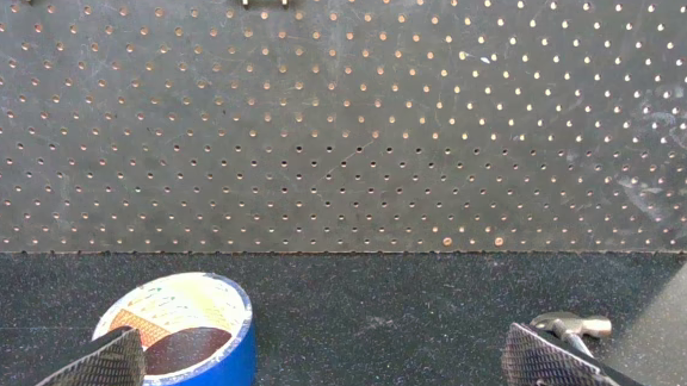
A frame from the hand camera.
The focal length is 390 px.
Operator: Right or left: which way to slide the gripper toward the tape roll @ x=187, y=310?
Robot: Left.
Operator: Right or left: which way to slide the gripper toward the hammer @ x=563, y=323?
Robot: Right.
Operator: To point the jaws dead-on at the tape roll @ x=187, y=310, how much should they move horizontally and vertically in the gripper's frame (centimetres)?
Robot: Left: 10.2 cm and down: 12.3 cm.
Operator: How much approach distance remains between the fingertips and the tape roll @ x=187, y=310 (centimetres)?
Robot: 14.0 cm.
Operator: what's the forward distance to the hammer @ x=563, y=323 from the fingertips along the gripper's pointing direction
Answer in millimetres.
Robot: 143 mm.
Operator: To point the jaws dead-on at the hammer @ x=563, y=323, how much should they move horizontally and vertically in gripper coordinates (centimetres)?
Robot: Right: 17.3 cm and down: 13.4 cm.
